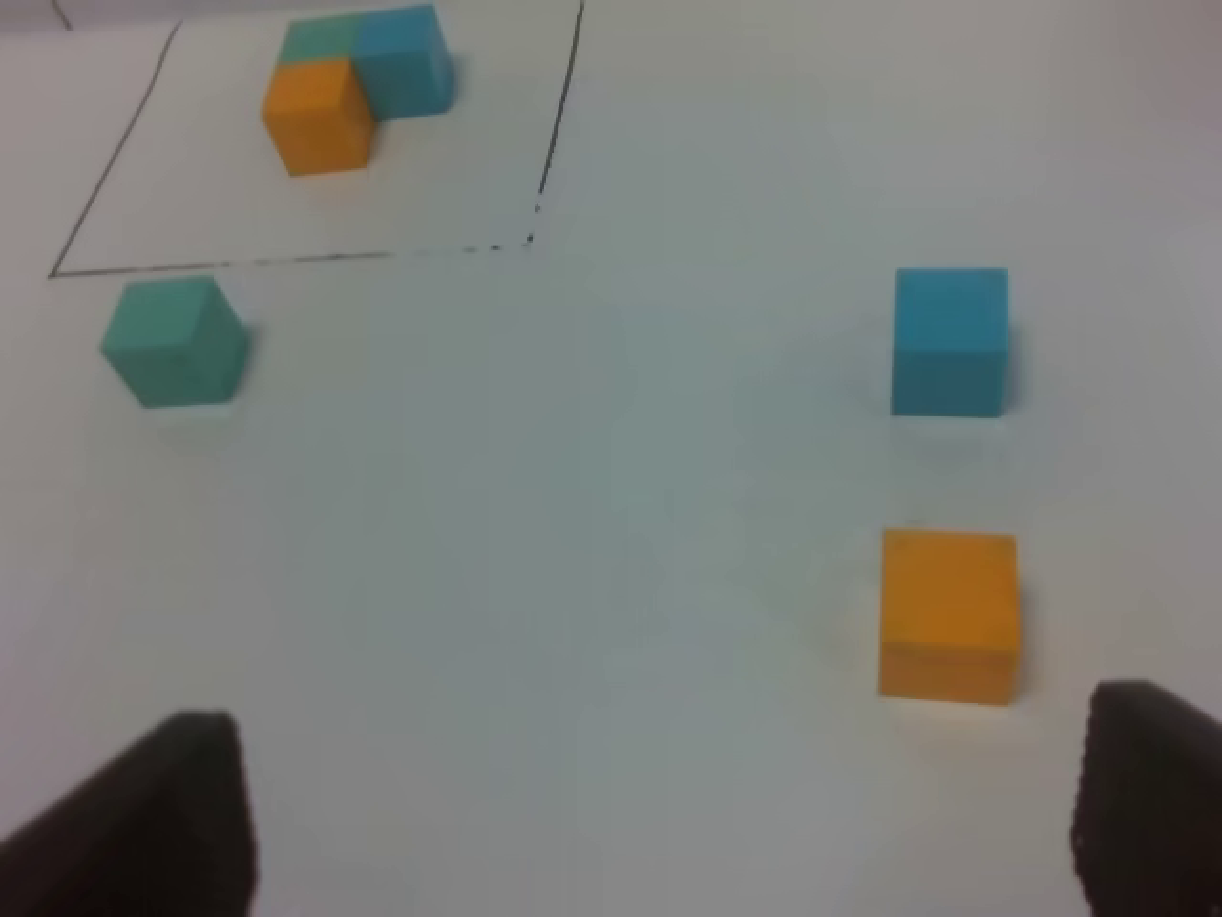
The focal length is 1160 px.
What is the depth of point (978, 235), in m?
0.498
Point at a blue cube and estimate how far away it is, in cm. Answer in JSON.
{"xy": [949, 342], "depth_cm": 41.5}
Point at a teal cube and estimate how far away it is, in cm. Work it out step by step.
Position in the image: (174, 342)
Edge pixels: (101, 348), (248, 336)
Size in the image = sqrt((248 - 101)**2 + (348 - 336)**2) = 147 px
Physical size ~ 6.1 cm
Distance = focal length * physical size / size in the image = 1160 * 6.1 / 147 = 48.1 cm
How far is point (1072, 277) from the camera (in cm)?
47.6
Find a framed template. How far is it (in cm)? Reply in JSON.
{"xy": [388, 245], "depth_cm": 55.2}
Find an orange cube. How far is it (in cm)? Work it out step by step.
Position in the image: (949, 616)
Edge pixels: (949, 702), (954, 532)
Size in the image = sqrt((954 - 949)**2 + (702 - 532)**2) = 170 px
Physical size ~ 5.4 cm
Distance = focal length * physical size / size in the image = 1160 * 5.4 / 170 = 36.8 cm
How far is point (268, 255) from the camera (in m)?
0.560
